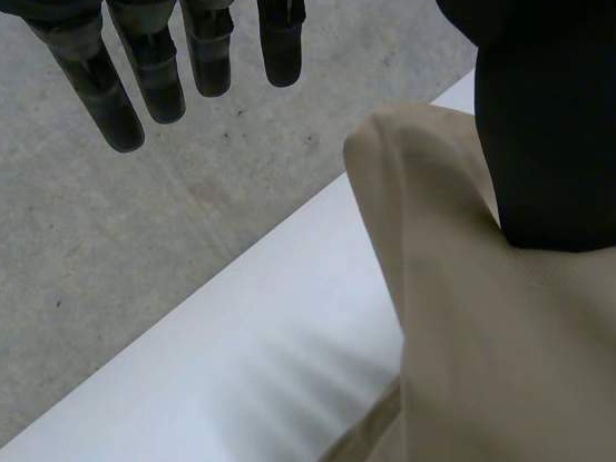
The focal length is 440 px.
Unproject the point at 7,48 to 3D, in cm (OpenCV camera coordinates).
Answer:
(-34.2, -20.8, 48.8)

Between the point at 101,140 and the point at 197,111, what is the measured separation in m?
0.131

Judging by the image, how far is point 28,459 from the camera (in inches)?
18.72

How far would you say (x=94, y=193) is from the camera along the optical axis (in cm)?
54.3

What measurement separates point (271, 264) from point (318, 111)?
0.270 m

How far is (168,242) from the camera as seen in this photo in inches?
23.30

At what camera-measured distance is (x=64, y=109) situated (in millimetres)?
519

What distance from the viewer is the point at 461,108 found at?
695 mm

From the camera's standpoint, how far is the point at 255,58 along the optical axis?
631mm

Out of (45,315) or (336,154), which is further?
(336,154)

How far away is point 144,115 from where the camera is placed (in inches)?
22.22

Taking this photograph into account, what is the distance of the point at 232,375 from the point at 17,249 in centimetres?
31.0

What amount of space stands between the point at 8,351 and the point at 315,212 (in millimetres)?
429

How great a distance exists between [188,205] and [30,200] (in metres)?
0.190

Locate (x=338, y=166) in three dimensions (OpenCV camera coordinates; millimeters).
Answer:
(48, -104, 714)

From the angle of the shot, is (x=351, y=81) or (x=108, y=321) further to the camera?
(x=351, y=81)

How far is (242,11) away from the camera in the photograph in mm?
616

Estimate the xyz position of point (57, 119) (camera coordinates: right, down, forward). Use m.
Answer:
(-0.301, -0.134, 0.517)

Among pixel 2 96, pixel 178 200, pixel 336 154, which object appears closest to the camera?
pixel 2 96

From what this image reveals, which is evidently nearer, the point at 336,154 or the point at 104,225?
the point at 104,225

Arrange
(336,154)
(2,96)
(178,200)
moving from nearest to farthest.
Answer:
(2,96)
(178,200)
(336,154)

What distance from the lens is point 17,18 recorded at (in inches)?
19.30

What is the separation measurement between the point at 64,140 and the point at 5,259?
0.158 metres
